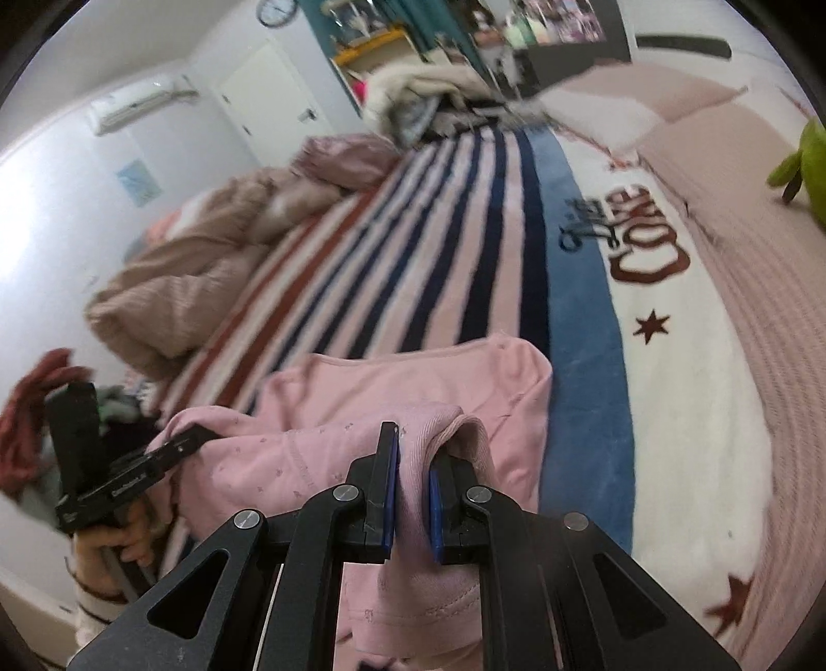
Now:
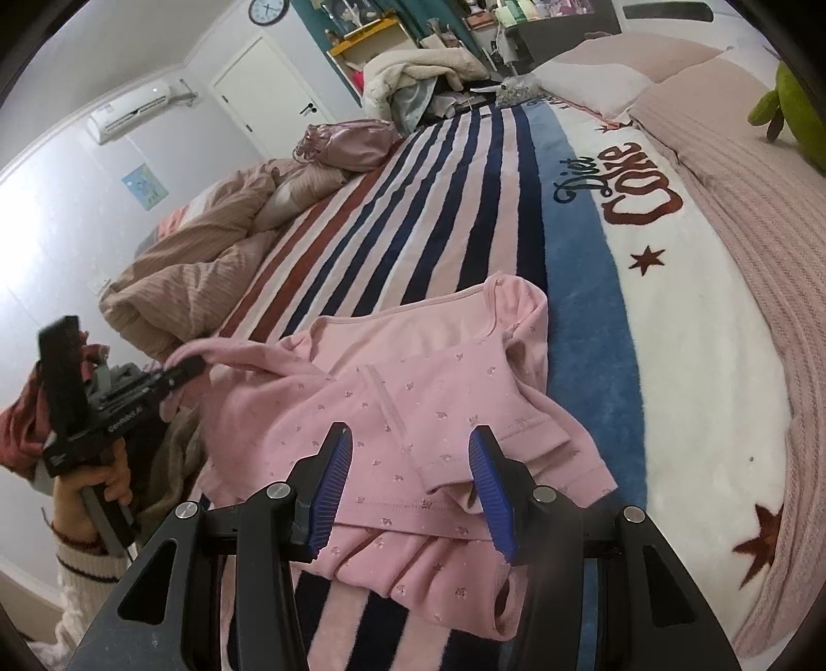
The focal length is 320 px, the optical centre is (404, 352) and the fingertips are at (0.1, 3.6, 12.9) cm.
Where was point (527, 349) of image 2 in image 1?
[528, 421]
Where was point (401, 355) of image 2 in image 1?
[397, 409]
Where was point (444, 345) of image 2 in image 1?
[442, 406]
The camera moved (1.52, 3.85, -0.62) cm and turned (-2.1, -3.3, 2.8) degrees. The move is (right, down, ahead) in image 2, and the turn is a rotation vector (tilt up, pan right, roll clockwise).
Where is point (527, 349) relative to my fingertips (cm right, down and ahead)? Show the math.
Match in image 1: (528, 421)
Lens distortion: too large to triangulate
Depth ≈ 20.0 cm
Right of the camera ≈ 8.2 cm
Down from the camera ≈ -0.3 cm
Offset = (right, down, depth) - fingertips = (8.2, -0.3, 20.0) - (0.1, 3.6, 12.9) = (8.1, -3.9, 7.1) cm
Between the fingers? no
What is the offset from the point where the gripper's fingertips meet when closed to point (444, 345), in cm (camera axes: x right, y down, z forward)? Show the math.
Match in image 1: (442, 406)
Lens distortion: small
Corrected for the turn = (442, 406) rotated by (2.1, 3.3, -2.8) degrees = (463, 392)
Shift in y = 392 - 345 = 47 px
Pixels from centre = 392 - 352 = 40 px
Depth = (focal length * move down - pixels from centre * move ahead) / shift = (320 * 3.85 - 40 * (-0.62)) / 47 = (1232 - (-24.8)) / 47 = 1256.8 / 47 = 26.7 cm
Right of the camera = (x - centre x) * depth / focal length = (444 - 404) * 26.7 / 320 = 3.3 cm
Down from the camera = (y - centre y) * depth / focal length = (345 - 352) * 26.7 / 320 = -0.6 cm
Offset = (right, down, depth) - fingertips = (3.3, -0.6, 26.7) - (0.1, 3.6, 12.9) = (3.2, -4.2, 13.8) cm
Between the fingers? no
